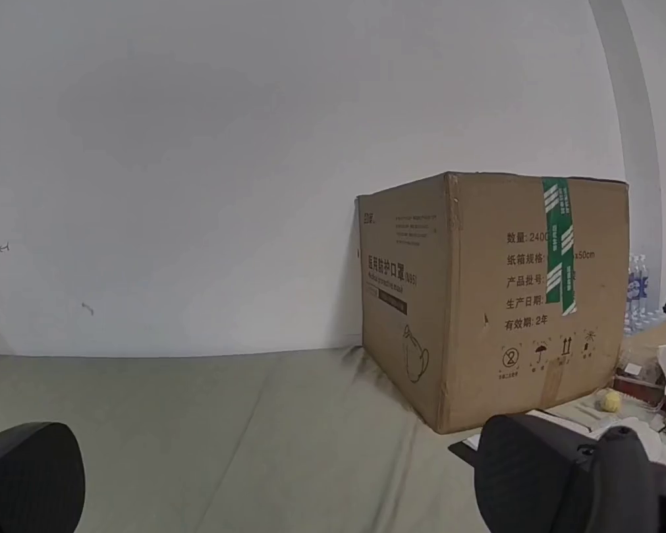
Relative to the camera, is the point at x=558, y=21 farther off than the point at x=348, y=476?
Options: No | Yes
Yes
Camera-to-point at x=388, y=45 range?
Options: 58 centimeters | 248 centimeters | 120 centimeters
120 centimeters
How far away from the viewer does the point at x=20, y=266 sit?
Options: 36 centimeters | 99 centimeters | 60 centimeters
99 centimeters
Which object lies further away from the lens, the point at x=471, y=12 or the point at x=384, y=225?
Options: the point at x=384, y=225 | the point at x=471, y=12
the point at x=471, y=12
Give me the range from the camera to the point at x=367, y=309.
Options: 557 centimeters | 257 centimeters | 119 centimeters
119 centimeters
